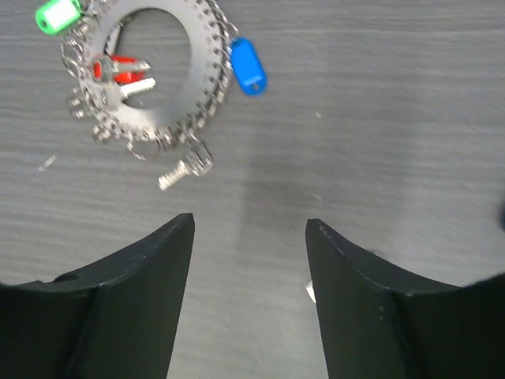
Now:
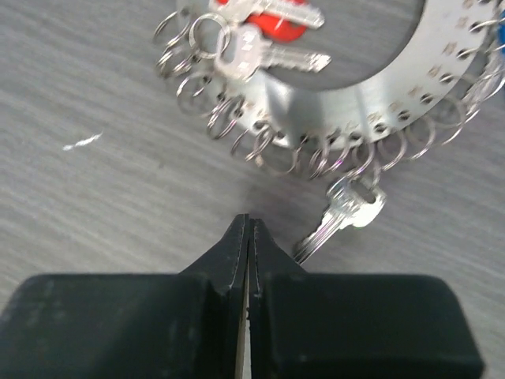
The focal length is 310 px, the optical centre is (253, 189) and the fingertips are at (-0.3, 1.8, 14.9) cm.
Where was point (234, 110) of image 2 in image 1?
[119, 129]
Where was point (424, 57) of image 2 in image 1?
[198, 71]
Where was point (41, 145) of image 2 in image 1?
[27, 173]
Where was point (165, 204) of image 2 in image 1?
[96, 180]
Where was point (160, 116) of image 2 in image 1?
[81, 135]
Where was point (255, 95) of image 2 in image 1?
[126, 118]
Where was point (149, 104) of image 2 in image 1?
[74, 131]
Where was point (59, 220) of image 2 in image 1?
[46, 210]
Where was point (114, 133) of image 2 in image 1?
[62, 151]
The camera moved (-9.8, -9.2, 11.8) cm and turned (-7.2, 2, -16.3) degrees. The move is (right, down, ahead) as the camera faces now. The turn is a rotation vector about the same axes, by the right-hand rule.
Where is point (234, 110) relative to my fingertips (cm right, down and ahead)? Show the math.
In image 1: (119, 129)
Lens distortion: small
Without the rotation = (119, 129) rotated by (7.2, -2, 16.3) degrees = (130, 47)
Parallax in x = 130 − 234 = -104 px
Pixels from centre = 130 − 253 = -123 px
Depth = (focal length × move right − pixels from centre × move ahead) ÷ parallax = (310 × (-9.8) − (-123) × 11.8) ÷ (-104) = (-3038 − (-1451.4)) ÷ (-104) = -1586.6 ÷ (-104) = 15.3 cm
Right of the camera = (x − centre x) × depth ÷ focal length = (234 − 253) × 15.3 ÷ 310 = -0.9 cm
Down from the camera = (y − centre y) × depth ÷ focal length = (110 − 189) × 15.3 ÷ 310 = -3.9 cm
Offset = (right, down, depth) − fingertips = (-0.9, -3.9, 15.3) − (-0.3, 1.8, 14.9) = (-0.6, -5.7, 0.4) cm
Would the fingertips close on that exact spot? no
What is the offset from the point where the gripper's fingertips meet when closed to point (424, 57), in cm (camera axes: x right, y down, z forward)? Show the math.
In image 1: (198, 71)
Lens distortion: small
Without the rotation = (198, 71) rotated by (7.2, -2, 16.3) degrees = (227, 10)
Parallax in x = 227 − 424 = -197 px
Pixels from centre = 227 − 253 = -26 px
Depth = (focal length × move right − pixels from centre × move ahead) ÷ parallax = (310 × (-9.8) − (-26) × 11.8) ÷ (-197) = (-3038 − (-306.8)) ÷ (-197) = -2731.2 ÷ (-197) = 13.9 cm
Right of the camera = (x − centre x) × depth ÷ focal length = (424 − 253) × 13.9 ÷ 310 = 7.7 cm
Down from the camera = (y − centre y) × depth ÷ focal length = (57 − 189) × 13.9 ÷ 310 = -5.9 cm
Offset = (right, down, depth) − fingertips = (7.7, -5.9, 13.9) − (-0.3, 1.8, 14.9) = (8.0, -7.7, -1.0) cm
Would the fingertips close on that exact spot? no
